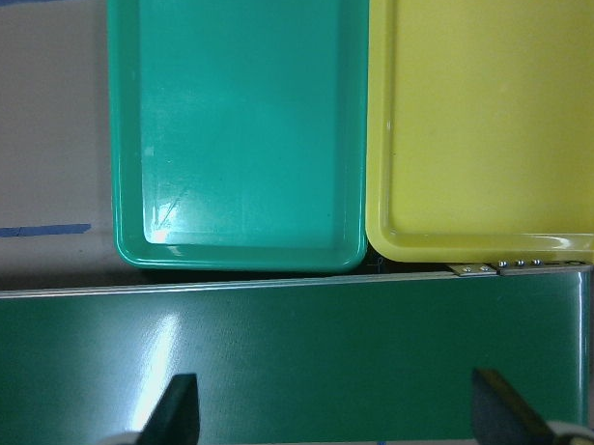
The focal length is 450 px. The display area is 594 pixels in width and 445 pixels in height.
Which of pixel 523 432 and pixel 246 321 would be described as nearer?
pixel 523 432

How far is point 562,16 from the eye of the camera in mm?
421

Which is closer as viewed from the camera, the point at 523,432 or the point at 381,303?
the point at 523,432

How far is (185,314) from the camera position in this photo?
0.408 m

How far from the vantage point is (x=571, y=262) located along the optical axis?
1.337ft

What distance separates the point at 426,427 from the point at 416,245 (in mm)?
166

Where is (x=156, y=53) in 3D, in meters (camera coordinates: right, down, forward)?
(-0.140, -0.169, 0.448)

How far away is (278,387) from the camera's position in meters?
0.413

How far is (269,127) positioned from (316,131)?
0.047 meters

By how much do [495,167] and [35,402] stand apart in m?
0.496

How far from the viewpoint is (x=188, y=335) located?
0.411 m

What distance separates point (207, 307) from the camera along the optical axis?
0.406 metres

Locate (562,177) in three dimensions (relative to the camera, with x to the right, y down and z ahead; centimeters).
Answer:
(26.1, -4.5, 43.9)

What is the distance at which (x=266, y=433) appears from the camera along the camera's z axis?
1.379 feet

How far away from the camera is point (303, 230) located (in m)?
0.461

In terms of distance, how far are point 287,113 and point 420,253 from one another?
0.189m

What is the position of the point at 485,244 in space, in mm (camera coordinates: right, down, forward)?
(181, 21, 432)

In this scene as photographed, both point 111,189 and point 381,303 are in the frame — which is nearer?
point 381,303

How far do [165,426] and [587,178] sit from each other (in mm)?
464

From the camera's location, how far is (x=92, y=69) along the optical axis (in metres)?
0.456

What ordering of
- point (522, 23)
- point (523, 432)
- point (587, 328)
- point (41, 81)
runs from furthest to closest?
point (41, 81) → point (522, 23) → point (587, 328) → point (523, 432)

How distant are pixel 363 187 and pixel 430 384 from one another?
189 mm

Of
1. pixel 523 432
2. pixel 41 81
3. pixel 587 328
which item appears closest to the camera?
pixel 523 432
